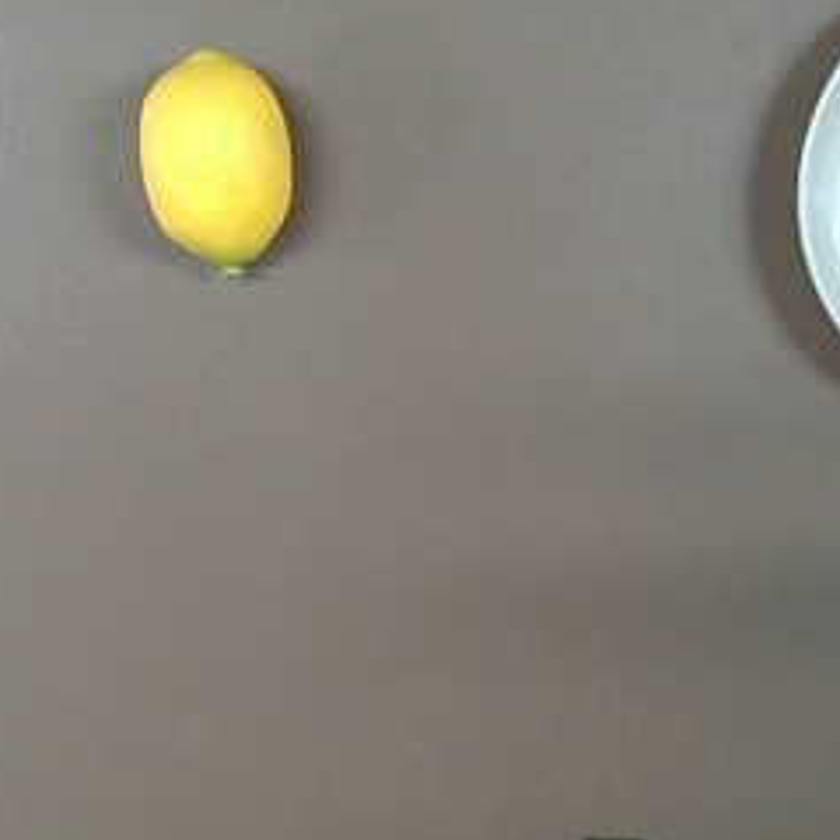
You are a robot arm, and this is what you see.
* **the lemon width, estimated:** 2.3 inches.
* **the lemon distance from viewpoint:** 21.1 inches.
